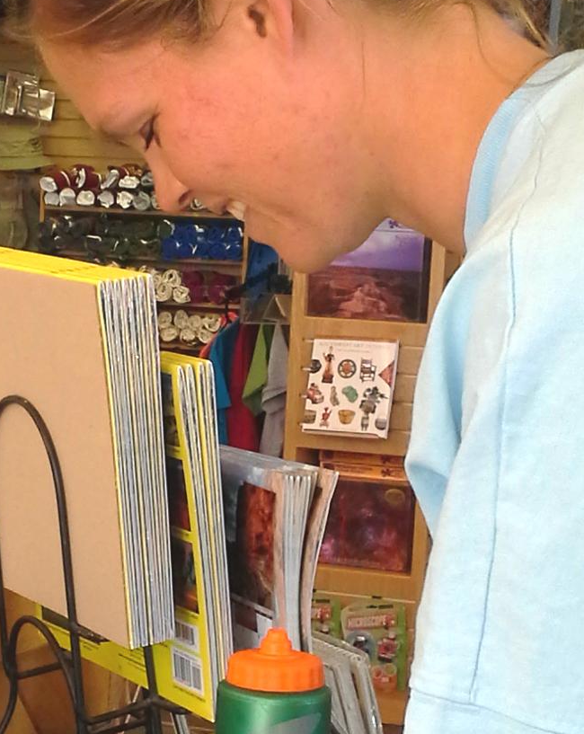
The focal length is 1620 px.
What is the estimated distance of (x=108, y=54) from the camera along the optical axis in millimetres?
1083

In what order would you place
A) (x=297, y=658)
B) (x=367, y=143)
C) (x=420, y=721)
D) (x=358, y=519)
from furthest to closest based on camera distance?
1. (x=358, y=519)
2. (x=297, y=658)
3. (x=367, y=143)
4. (x=420, y=721)

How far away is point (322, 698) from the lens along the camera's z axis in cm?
136

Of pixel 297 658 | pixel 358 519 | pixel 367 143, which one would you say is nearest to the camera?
pixel 367 143

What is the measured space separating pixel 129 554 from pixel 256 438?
456 cm

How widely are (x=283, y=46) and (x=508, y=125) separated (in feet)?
0.55

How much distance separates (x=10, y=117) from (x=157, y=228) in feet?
6.04

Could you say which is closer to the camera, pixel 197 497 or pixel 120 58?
pixel 120 58

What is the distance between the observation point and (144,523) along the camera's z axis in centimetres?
149

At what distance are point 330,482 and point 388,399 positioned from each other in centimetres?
389

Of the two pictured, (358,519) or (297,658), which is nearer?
(297,658)

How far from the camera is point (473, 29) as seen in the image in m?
1.00

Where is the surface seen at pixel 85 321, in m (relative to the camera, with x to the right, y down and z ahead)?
(-0.18, -0.04, 1.43)

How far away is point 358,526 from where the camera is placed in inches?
218

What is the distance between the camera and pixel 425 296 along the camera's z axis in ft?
17.8

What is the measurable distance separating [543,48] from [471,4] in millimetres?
53

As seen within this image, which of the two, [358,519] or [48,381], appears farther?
[358,519]

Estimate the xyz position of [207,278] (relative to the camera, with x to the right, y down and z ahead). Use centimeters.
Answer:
(-36, -38, 702)

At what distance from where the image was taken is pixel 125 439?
1454 mm

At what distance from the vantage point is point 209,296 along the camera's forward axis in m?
6.98

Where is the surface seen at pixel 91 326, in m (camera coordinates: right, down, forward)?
(-0.18, -0.04, 1.43)

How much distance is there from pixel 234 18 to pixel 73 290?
0.47 meters

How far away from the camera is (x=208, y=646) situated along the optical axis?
4.96ft
